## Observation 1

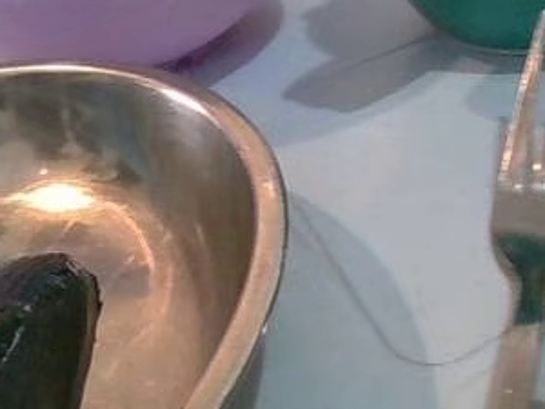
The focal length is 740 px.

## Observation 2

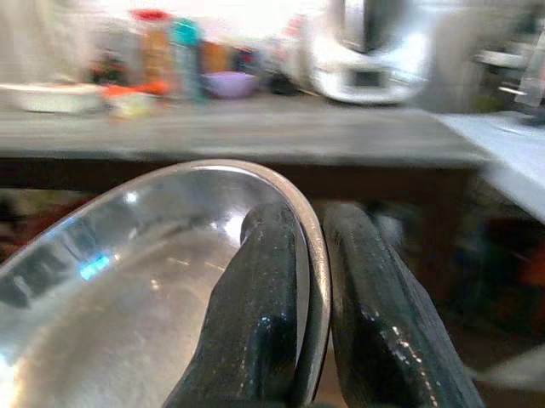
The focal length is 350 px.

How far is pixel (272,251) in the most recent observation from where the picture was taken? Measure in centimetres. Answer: 7.3 cm.
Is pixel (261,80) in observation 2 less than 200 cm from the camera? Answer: Yep.
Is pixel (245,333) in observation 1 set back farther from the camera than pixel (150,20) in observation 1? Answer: Nope.
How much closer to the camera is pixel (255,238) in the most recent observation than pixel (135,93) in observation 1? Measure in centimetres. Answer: 9.1 cm.
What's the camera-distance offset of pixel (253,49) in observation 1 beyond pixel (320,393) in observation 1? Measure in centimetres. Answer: 12.3 cm.
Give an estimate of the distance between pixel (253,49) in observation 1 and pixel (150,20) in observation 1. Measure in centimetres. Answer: 5.1 cm.
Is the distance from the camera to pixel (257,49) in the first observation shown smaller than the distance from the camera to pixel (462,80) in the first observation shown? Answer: Nope.
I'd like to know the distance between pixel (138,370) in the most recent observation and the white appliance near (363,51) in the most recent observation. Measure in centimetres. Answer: 91.8 cm.
